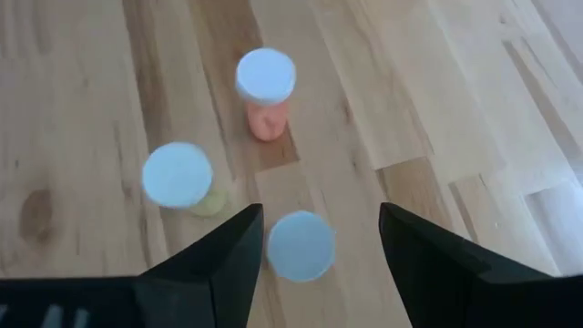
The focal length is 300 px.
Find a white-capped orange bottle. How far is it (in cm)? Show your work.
Location: (266, 68)
Opposite edges: (237, 88), (287, 98)
Apparent span = √((287 − 237)² + (98 − 88)²) = 51 px
Physical span ≈ 2.2 cm
Distance from the camera = focal length × physical span / apparent span = 300 × 2.2 / 51 = 12.9 cm
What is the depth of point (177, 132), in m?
0.181
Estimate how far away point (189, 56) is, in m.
0.196
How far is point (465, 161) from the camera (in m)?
0.191
